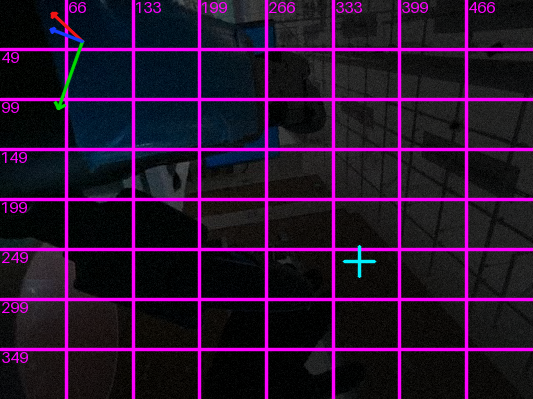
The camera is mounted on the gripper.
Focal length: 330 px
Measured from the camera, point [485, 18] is 2.35m away.
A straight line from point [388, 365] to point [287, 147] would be 3.98m long.
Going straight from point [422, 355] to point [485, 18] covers 2.49m.
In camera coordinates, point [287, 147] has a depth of 5.64m.
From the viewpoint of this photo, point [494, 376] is 2.18m away.
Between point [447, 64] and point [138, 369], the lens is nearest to point [138, 369].
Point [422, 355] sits 2.34m from the camera.
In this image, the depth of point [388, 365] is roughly 2.29m.
